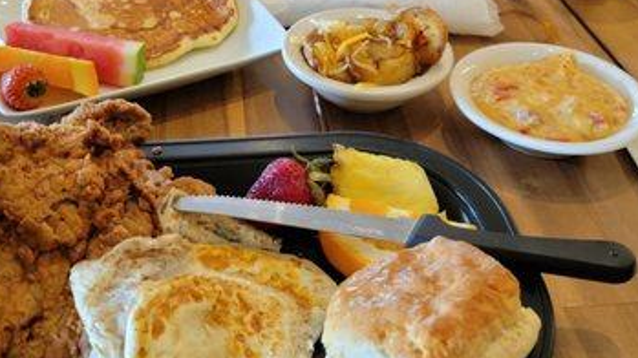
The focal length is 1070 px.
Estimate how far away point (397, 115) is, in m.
0.66
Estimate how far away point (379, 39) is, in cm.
65.4
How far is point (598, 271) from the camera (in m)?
0.50
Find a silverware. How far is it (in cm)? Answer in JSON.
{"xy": [426, 229], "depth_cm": 52.0}
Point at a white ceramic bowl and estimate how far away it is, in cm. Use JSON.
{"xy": [532, 55], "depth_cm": 67.9}
